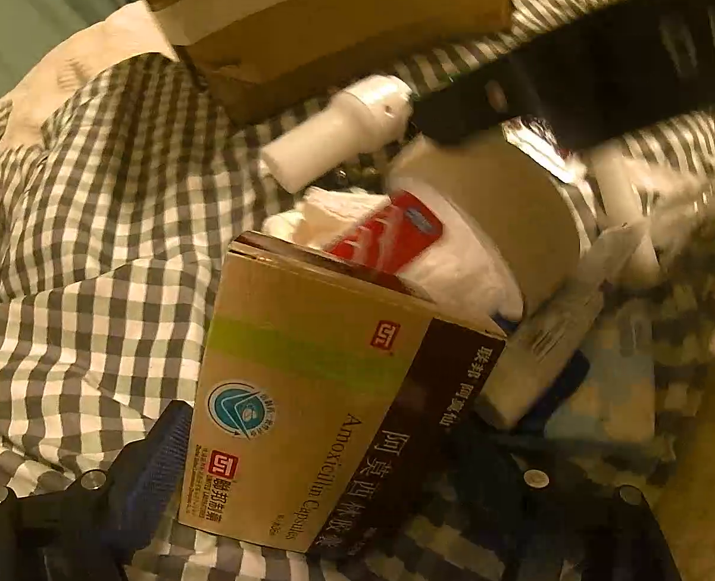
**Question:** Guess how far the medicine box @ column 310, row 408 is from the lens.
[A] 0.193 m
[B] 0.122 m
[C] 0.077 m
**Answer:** [C] 0.077 m

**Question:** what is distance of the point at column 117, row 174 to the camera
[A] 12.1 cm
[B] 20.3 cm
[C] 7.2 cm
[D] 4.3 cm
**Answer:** [B] 20.3 cm

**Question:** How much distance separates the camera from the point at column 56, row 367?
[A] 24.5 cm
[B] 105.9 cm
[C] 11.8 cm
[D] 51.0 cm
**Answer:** [C] 11.8 cm

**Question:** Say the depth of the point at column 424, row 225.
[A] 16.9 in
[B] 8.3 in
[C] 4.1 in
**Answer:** [C] 4.1 in

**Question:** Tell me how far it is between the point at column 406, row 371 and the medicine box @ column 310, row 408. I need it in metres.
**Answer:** 0.023 m

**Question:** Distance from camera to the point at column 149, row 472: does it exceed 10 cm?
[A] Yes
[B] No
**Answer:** [B] No

